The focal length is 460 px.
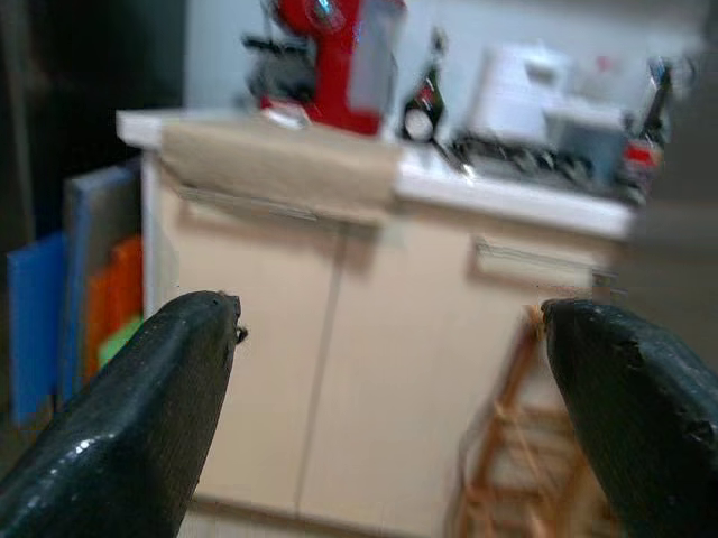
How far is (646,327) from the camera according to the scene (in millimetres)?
74

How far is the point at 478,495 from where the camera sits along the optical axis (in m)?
0.776

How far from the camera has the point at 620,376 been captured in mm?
73

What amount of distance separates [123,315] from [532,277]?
2.047ft

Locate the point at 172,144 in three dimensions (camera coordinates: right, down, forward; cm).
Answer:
(-24.9, -16.2, 61.1)

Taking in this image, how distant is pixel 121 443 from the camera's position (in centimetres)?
5.6

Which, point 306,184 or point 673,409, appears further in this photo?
point 306,184

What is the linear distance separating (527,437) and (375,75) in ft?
2.336

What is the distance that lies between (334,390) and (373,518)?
300 millimetres

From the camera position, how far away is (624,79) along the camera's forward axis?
3.443ft

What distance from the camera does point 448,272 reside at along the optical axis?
2.172 feet

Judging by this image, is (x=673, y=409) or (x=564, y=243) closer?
(x=673, y=409)

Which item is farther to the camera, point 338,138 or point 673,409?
point 338,138

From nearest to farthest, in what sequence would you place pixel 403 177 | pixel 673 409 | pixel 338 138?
pixel 673 409 < pixel 403 177 < pixel 338 138

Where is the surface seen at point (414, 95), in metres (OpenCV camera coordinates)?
(0.122, -0.368, 0.994)

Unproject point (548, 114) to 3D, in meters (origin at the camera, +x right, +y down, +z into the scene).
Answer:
(0.355, -0.281, 0.853)

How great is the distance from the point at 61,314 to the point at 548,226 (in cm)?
68.5

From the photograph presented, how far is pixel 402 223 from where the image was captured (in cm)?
64.1

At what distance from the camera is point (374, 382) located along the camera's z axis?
74.6cm

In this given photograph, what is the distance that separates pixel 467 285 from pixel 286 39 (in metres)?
0.640

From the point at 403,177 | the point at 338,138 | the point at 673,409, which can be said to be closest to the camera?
the point at 673,409

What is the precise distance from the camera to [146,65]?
881 mm

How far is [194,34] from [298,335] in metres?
0.826
